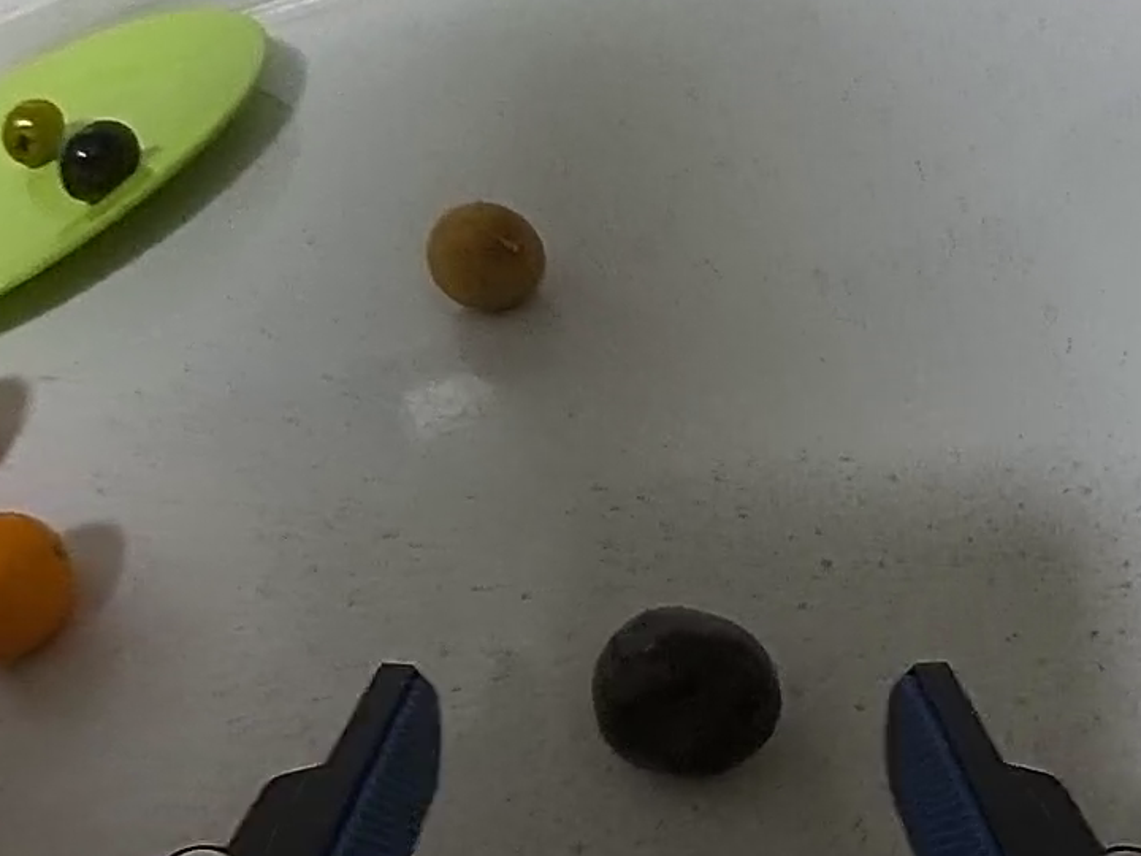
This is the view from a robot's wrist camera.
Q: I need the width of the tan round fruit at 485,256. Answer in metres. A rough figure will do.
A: 0.03
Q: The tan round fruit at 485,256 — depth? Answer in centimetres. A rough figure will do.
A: 22
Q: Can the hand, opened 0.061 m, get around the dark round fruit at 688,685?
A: Yes
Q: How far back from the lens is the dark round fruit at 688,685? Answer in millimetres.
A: 137
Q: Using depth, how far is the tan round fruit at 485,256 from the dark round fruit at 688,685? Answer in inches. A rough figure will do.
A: 5
